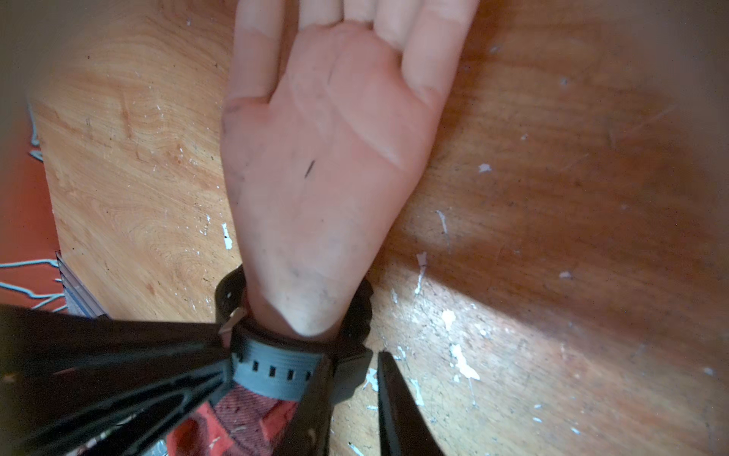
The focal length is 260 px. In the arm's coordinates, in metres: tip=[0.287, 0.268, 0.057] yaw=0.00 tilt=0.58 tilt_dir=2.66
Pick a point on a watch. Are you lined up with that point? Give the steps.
Watch: pixel (274, 361)
Going straight down, the gripper lands at: (402, 310)
Error right in the image ≈ -0.032 m
Error up in the image ≈ -0.003 m
Image right, in the arm's axes = (cos(yaw), sin(yaw)) = (cos(0.00), sin(0.00)) = (1.000, 0.000)
Image up, in the arm's axes = (-sin(yaw), cos(yaw)) = (0.000, 1.000)
Move = error right · image right + error up · image up = -0.032 · (1.000, 0.000) + (-0.003) · (0.000, 1.000) = (-0.032, -0.003) m
Goal = tip + move = (0.287, 0.268) + (-0.032, -0.003) = (0.255, 0.265) m
Distance to move = √((-0.032)² + (-0.003)²) = 0.032 m
Lined up (within 0.02 m)? 0.032 ≥ 0.02, so no
